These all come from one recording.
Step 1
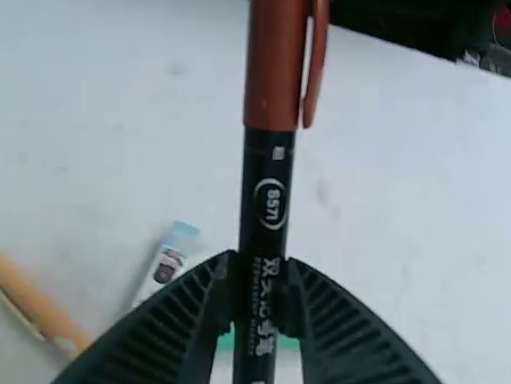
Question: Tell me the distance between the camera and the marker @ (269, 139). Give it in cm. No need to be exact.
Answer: 12

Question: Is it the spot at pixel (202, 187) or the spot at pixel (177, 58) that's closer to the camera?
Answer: spot at pixel (202, 187)

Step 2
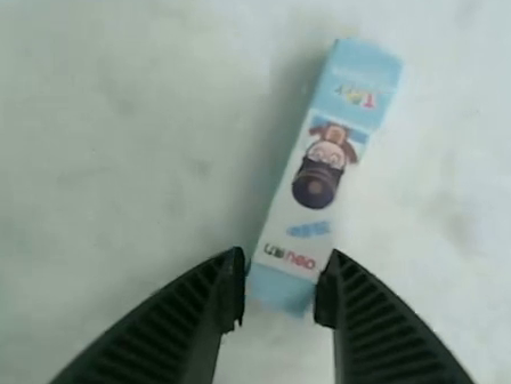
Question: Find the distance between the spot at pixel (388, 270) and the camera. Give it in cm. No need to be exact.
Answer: 14

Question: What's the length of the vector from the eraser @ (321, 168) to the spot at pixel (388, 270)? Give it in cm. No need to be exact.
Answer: 5

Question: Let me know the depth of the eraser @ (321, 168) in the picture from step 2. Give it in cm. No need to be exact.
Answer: 11

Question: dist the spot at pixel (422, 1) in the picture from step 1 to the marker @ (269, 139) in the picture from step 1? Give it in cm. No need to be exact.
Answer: 52

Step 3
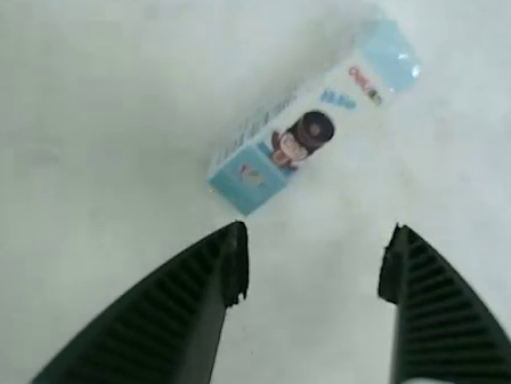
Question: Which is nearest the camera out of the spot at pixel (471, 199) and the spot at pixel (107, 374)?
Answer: spot at pixel (107, 374)

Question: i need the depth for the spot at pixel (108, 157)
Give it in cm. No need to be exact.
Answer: 17

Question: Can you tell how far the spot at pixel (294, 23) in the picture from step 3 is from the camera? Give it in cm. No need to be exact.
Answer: 15

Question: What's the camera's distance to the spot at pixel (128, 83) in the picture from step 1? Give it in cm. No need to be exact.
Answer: 36

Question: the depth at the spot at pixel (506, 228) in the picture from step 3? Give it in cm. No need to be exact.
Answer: 17

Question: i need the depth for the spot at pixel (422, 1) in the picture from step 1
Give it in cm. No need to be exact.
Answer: 56

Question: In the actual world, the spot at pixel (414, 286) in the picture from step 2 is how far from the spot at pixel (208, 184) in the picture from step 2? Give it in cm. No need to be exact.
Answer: 6

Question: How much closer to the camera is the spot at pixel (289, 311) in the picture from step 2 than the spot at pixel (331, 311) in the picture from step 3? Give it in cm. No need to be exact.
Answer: 7

